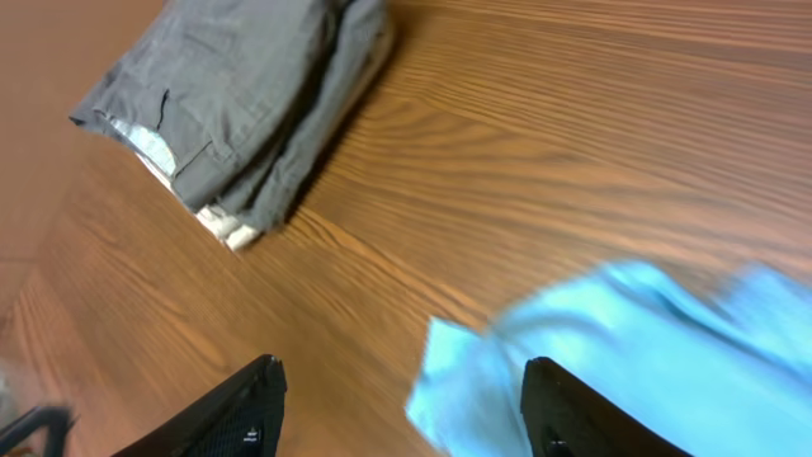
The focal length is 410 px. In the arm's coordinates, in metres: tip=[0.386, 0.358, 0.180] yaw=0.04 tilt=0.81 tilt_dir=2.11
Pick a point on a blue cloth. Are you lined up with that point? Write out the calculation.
Blue cloth: at (700, 367)
Where the gripper would land if lowered vertically: (538, 353)
Gap right in the picture ≈ 0.083 m
Gap up in the picture ≈ -0.006 m
Picture right, in the arm's axes = (cos(yaw), sin(yaw)) = (cos(0.04), sin(0.04)) = (0.999, 0.040)
Picture up, in the arm's axes = (-sin(yaw), cos(yaw)) = (-0.040, 0.999)
Move = gap right × picture right + gap up × picture up = 0.083 × (0.999, 0.040) + (-0.006) × (-0.040, 0.999) = (0.083, -0.003) m
Target = tip + move = (0.386, 0.358) + (0.083, -0.003) = (0.469, 0.355) m
Length of the move = √(0.083² + (-0.003)²) = 0.083 m
Lined up (within 0.02 m)? 0.083 ≥ 0.02, so no
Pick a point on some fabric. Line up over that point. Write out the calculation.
Fabric: at (226, 95)
Where the gripper would land if lowered vertically: (538, 353)
Gap right in the picture ≈ -0.218 m
Gap up in the picture ≈ 0.200 m
Picture right, in the arm's axes = (cos(yaw), sin(yaw)) = (cos(0.04), sin(0.04)) = (0.999, 0.040)
Picture up, in the arm's axes = (-sin(yaw), cos(yaw)) = (-0.040, 0.999)
Move = gap right × picture right + gap up × picture up = -0.218 × (0.999, 0.040) + 0.200 × (-0.040, 0.999) = (-0.226, 0.191) m
Target = tip + move = (0.386, 0.358) + (-0.226, 0.191) = (0.160, 0.549) m
Length of the move = √((-0.226)² + 0.191²) = 0.296 m
Already lined up (within 0.02 m)? 0.296 ≥ 0.02, so no
